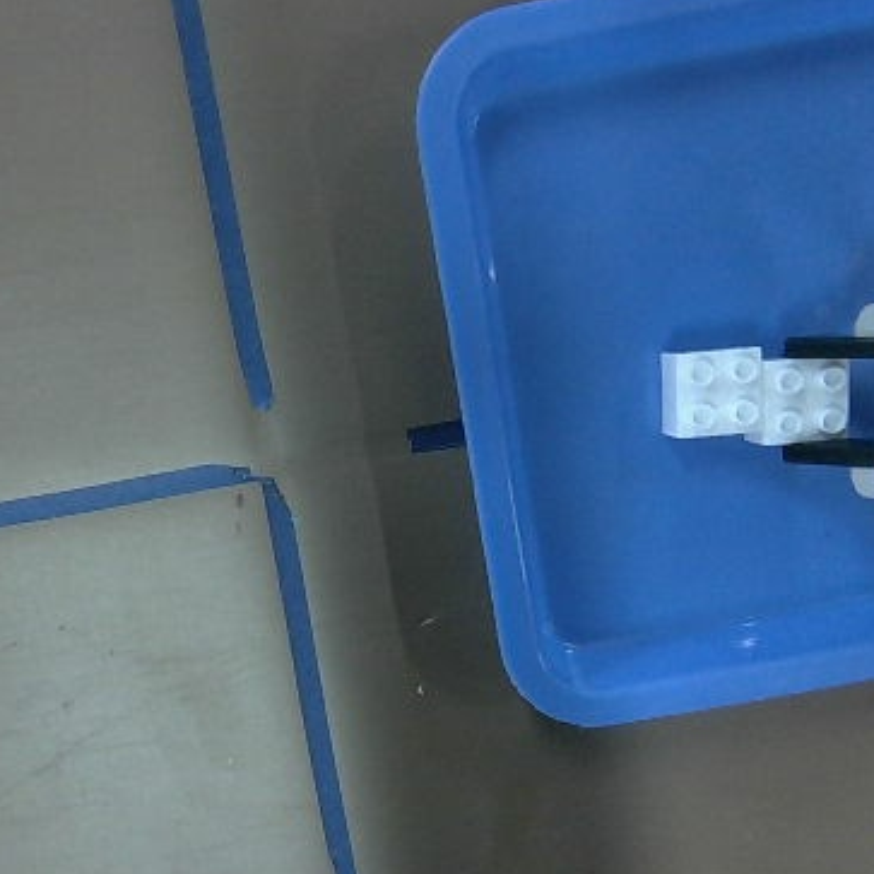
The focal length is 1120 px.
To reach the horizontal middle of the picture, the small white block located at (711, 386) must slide left.
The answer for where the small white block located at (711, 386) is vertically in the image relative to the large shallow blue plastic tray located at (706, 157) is down.
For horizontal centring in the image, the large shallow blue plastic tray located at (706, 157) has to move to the left.
